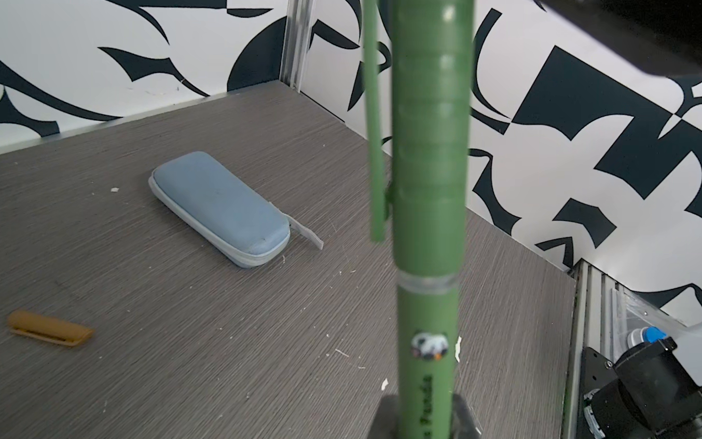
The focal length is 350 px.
checking depth order, the spot at pixel (330, 209) or the spot at pixel (30, 302) nearer the camera?
spot at pixel (30, 302)
What is the distance between the camera and the spot at pixel (202, 216), in cm? Roughly is fine.
44
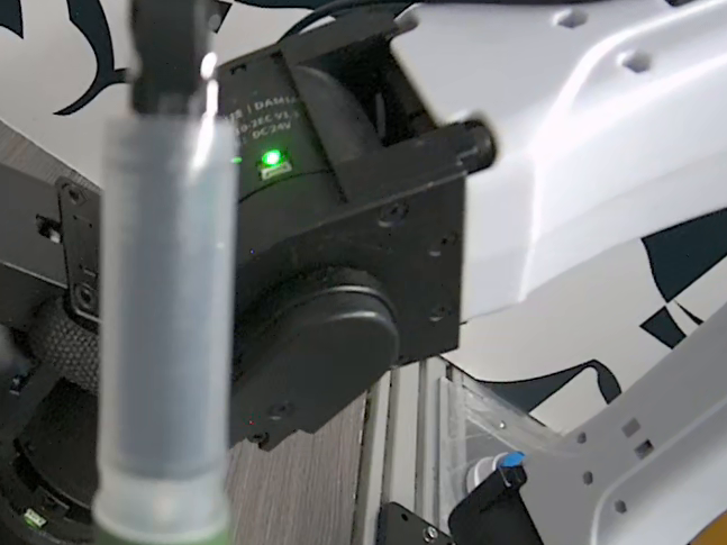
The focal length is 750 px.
checking depth order, the spot at pixel (671, 43) or the spot at pixel (552, 388) nearer the camera?
spot at pixel (671, 43)
What is the distance between the camera and the spot at pixel (680, 369), in cm? Roughly is fine.
36
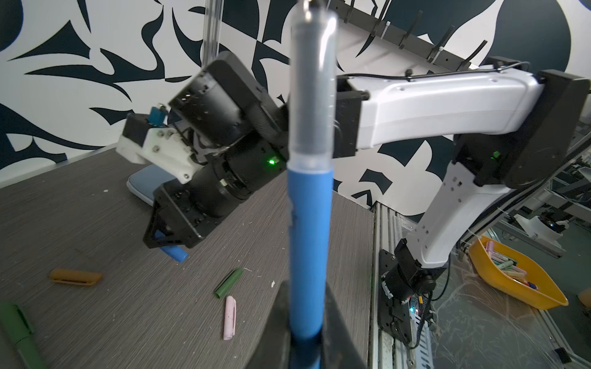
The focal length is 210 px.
checking depth order, the spot at pixel (231, 118) or the spot at pixel (402, 49) nearer the camera?
spot at pixel (231, 118)
What is the distance between the camera and the spot at pixel (341, 273), in cm? Roughly is fine.
48
